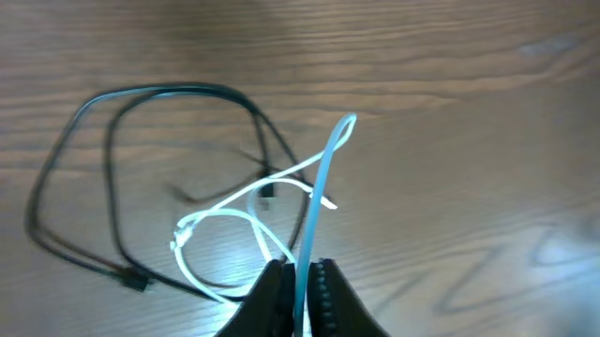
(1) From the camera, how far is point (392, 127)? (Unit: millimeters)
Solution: 320
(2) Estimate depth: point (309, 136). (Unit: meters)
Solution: 0.298
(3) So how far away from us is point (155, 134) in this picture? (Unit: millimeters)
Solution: 263
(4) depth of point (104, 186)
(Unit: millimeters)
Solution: 254
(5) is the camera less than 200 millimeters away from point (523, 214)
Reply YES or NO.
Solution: NO
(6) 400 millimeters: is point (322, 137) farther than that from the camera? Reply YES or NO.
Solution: NO
